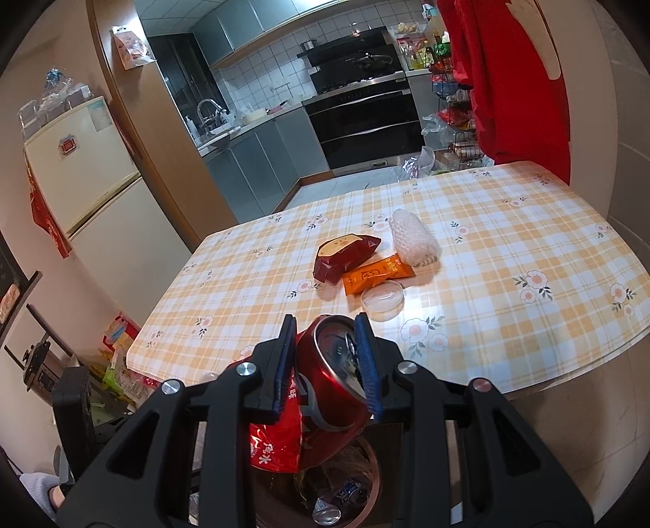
Operator: Is the dark red snack bag near x=345, y=256 narrow enough for the robot's fingers, which open to 0.031 m? True or false?
Robot: false
Operator: can you tell me if the crushed red soda can near x=329, y=386 is down or up from the oven near x=366, y=126 in the picture?
Robot: down
Operator: So if the dark red snack bag near x=345, y=256 were to go to where the crushed red soda can near x=329, y=386 is, what's that move in the camera's left/right, up/down and forward/back? Answer in m. Round it.
Robot: left: 0.03 m, down: 0.06 m and back: 0.35 m
Operator: Compared to the orange packet near x=376, y=278, which way vertically is the crushed red soda can near x=329, y=386 in the image, down or up?
Robot: down
Operator: Suppose the crushed red soda can near x=329, y=386 doesn't move. Would the orange packet near x=376, y=278 have to travel farther from the camera or closer to the camera to reach it?
Robot: closer
Operator: Which is it for the oven near x=366, y=126 to reach the dark red snack bag near x=345, y=256: farther from the camera, or closer to it?
Robot: closer
